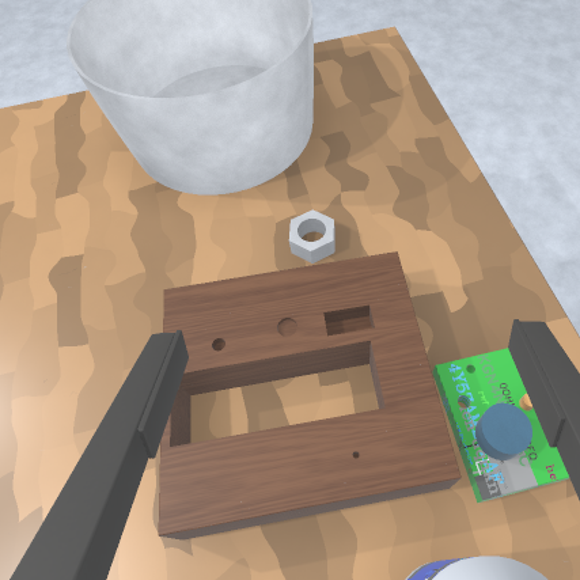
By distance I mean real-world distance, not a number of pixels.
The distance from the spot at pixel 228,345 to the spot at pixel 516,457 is 21 cm.
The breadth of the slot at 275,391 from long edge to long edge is 5 cm.
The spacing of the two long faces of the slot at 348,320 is 2 cm.
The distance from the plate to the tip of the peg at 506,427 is 2 cm.
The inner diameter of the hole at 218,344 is 1 cm.
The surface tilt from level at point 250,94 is 88 deg.
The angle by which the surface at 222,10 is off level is 86 deg.
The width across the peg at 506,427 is 3 cm.
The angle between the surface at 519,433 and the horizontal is 0 deg.
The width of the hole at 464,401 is 1 cm.
